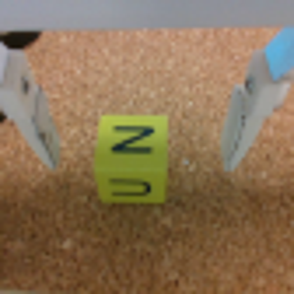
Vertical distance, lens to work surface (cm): 17.8
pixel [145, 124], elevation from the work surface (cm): 3.4
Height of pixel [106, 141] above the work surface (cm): 3.4
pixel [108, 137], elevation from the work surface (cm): 3.4
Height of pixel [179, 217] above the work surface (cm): 0.0
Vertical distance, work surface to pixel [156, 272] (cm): 0.0
